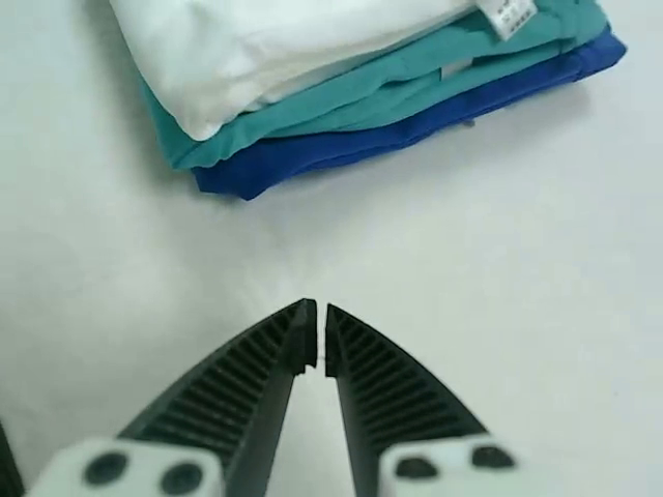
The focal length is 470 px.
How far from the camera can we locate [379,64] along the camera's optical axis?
14.8 cm

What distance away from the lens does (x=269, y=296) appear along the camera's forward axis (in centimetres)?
17.6

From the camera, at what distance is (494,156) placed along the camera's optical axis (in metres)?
0.186

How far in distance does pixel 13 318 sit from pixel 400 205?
0.154 m

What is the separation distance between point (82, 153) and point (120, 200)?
27mm

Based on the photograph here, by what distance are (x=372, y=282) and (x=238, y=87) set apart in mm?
85

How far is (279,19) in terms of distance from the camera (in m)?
0.123

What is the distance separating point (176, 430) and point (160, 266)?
4.31 inches

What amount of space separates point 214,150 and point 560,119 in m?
0.136

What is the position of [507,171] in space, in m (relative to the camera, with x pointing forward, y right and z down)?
(0.184, 0.065, -0.031)

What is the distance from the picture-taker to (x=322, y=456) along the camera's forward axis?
16.4cm

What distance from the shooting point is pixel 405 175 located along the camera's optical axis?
0.185 metres

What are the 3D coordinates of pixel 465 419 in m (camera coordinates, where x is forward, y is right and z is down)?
(0.085, 0.022, 0.031)

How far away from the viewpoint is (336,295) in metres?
0.176

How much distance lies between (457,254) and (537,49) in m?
0.077

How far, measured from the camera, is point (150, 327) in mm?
175

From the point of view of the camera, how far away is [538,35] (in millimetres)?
154

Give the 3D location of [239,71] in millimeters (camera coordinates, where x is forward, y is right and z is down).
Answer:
(122, -27, -46)
